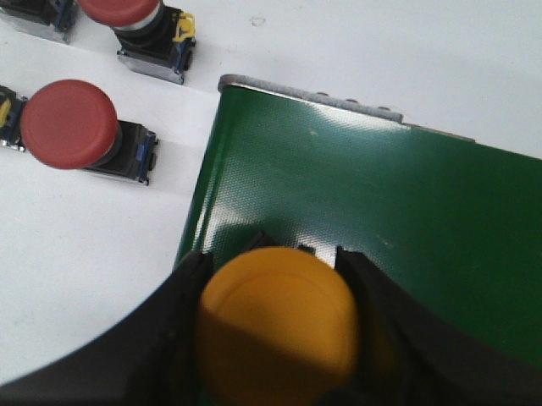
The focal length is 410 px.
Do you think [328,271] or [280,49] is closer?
[328,271]

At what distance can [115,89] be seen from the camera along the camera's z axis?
0.25 metres

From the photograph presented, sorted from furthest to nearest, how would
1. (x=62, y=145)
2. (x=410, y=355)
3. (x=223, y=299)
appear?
(x=62, y=145) > (x=223, y=299) > (x=410, y=355)

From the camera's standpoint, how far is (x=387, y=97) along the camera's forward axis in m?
0.25

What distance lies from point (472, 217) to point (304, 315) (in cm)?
11.1

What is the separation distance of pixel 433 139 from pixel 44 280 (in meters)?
0.22

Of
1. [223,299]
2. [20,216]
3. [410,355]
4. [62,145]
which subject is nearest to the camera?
[410,355]

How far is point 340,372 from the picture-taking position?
9.4 cm

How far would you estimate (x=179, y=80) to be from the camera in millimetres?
246

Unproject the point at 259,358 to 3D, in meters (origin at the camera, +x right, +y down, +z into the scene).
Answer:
(-0.003, 0.039, 0.093)

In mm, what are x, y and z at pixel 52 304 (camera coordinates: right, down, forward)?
(-122, 67, 233)

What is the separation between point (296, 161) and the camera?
0.17 metres

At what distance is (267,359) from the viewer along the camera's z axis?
0.09 m

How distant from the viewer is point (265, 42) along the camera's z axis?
25.7 cm

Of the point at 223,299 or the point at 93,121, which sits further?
the point at 93,121

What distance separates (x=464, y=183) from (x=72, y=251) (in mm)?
207

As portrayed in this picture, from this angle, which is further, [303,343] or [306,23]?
[306,23]

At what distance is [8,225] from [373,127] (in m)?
0.21

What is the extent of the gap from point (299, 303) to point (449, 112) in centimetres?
20.1

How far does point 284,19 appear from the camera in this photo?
26.0 cm

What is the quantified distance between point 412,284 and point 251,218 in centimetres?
7.1

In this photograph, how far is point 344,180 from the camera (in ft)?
0.57

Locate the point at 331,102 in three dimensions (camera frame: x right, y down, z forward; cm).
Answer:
(2.6, -3.5, 17.8)
